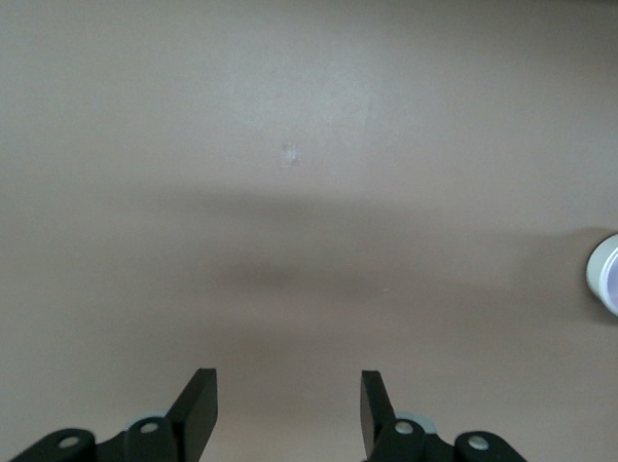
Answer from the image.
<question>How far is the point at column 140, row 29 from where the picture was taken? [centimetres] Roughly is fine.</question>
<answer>47</answer>
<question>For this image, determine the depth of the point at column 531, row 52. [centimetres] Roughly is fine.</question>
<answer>48</answer>
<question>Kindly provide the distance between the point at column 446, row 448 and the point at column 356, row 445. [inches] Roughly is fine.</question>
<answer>22</answer>
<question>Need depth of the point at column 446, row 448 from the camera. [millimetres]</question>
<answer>108</answer>
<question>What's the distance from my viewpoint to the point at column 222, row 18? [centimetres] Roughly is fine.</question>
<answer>47</answer>
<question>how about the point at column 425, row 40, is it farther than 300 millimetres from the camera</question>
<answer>Yes</answer>
